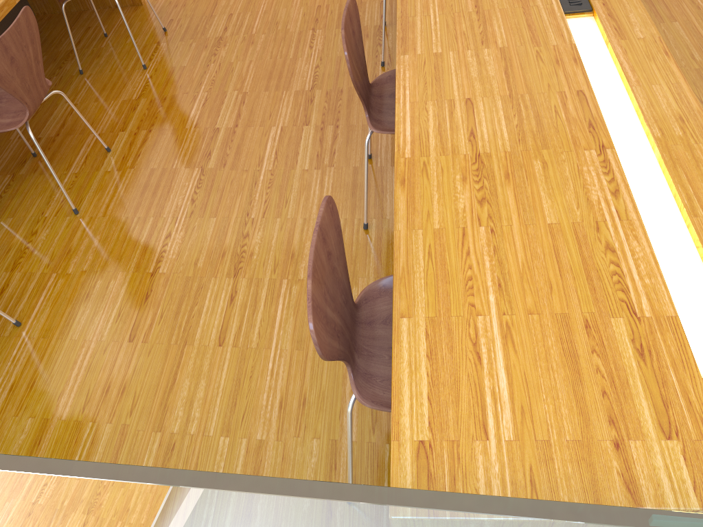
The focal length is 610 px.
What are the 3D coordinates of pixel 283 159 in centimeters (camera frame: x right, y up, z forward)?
(-29, 44, 256)

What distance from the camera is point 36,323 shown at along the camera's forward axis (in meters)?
2.10

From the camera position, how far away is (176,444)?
173cm

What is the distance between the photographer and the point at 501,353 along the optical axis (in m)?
1.10

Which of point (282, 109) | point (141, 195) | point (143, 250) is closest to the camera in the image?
point (143, 250)

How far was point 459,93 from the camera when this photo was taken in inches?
65.6

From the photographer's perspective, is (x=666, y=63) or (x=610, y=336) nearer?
(x=610, y=336)

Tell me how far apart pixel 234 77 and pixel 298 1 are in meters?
0.82

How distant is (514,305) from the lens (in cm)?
117

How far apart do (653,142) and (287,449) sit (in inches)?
48.1

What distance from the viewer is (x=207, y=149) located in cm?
267

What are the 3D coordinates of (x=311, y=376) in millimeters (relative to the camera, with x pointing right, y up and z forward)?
(-120, -339, 1826)

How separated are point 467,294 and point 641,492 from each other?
0.45 m

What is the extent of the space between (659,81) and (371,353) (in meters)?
1.04

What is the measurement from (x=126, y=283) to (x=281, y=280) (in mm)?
568

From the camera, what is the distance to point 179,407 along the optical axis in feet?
5.94

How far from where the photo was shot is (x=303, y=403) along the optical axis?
5.80 ft

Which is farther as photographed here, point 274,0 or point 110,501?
point 274,0

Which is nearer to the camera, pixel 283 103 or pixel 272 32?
pixel 283 103

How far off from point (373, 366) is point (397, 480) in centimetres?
43

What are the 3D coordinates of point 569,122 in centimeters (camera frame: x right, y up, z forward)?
(55, 35, 152)

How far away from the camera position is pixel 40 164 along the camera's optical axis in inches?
108

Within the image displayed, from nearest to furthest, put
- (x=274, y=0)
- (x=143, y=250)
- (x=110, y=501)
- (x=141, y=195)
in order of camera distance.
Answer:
(x=110, y=501), (x=143, y=250), (x=141, y=195), (x=274, y=0)
